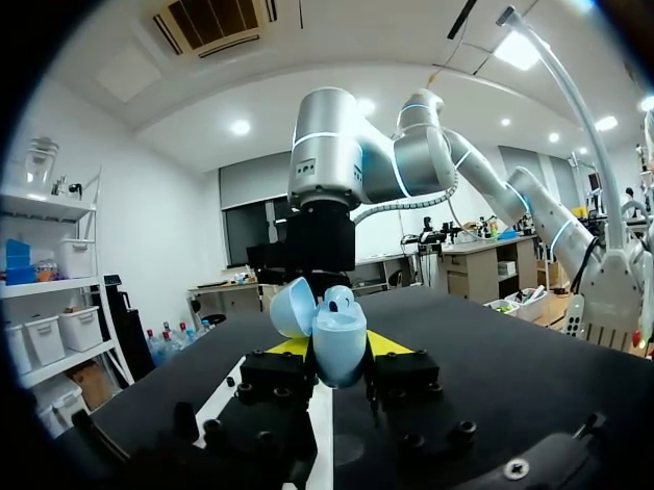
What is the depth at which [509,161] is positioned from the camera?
8.623ft

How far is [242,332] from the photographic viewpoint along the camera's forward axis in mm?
510

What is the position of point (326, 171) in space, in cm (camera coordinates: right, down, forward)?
(-0.1, -8.3, 23.6)

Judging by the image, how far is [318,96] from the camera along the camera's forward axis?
26.7cm

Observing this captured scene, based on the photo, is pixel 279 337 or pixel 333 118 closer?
pixel 333 118

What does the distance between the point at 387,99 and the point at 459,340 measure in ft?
8.176

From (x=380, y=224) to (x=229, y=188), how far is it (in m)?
2.229

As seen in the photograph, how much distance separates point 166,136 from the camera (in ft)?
5.713

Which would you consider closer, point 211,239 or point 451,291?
point 451,291

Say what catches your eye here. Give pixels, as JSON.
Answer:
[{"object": "earbud case", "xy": [338, 340]}]

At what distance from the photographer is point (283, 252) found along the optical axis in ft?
0.824

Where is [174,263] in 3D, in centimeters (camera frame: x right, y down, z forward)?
(-178.2, 20.6, 210.2)

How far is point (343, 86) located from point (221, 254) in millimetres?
2638

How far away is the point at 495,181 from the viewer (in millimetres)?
457

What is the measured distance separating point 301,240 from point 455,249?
1.857m

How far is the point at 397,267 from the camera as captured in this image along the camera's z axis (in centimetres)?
251.4

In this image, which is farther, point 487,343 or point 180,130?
point 180,130

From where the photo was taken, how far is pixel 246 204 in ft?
9.759
